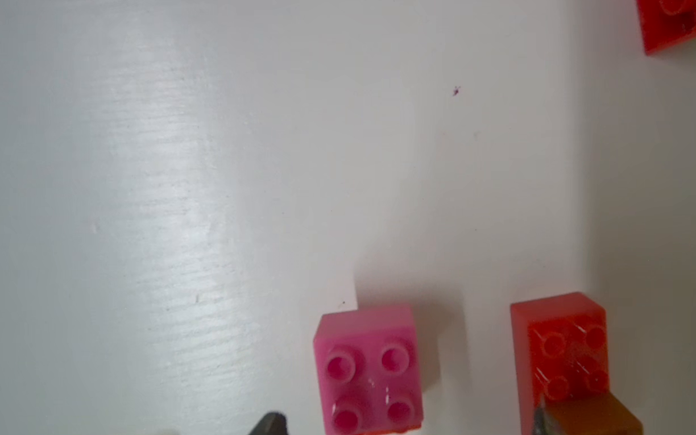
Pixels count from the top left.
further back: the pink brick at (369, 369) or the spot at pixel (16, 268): the spot at pixel (16, 268)
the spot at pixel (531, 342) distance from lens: 130 millimetres
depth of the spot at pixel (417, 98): 140 millimetres
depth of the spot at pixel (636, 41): 134 millimetres
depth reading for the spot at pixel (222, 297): 153 millimetres
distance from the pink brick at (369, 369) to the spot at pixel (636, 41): 151 millimetres
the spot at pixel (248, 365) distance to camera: 156 millimetres
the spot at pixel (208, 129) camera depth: 145 millimetres
